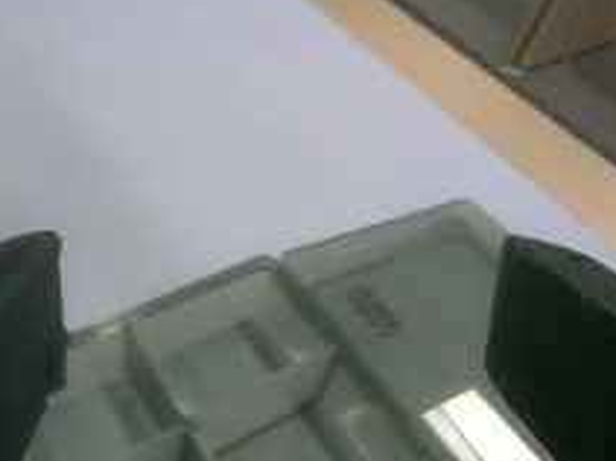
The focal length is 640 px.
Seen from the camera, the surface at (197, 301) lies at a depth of 244 mm.
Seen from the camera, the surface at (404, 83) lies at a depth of 442 mm.
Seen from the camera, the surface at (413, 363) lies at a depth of 284 mm.
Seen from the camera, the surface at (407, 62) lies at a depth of 504 mm.
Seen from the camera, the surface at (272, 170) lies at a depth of 355 mm.
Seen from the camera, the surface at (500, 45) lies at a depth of 1962 mm.
